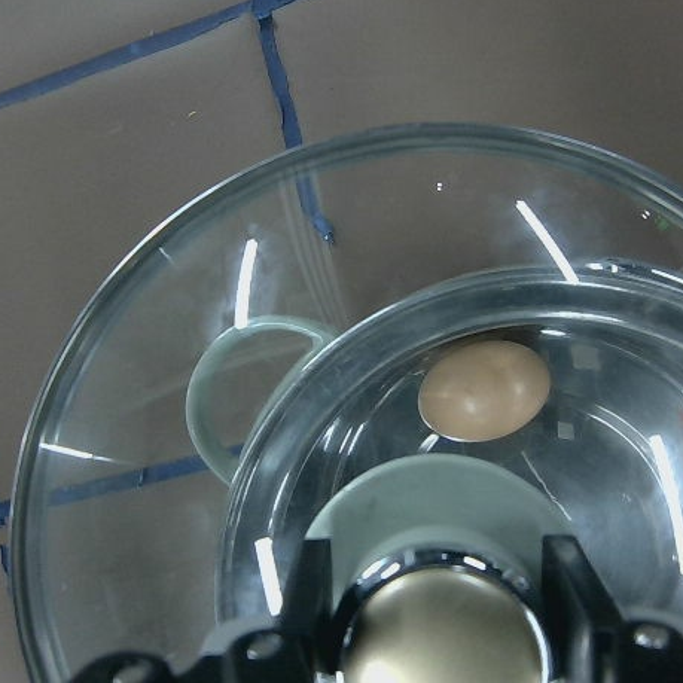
- How wide is the egg at pixel column 488, row 386, so I know how far to open the claw, in cm?
- about 5 cm
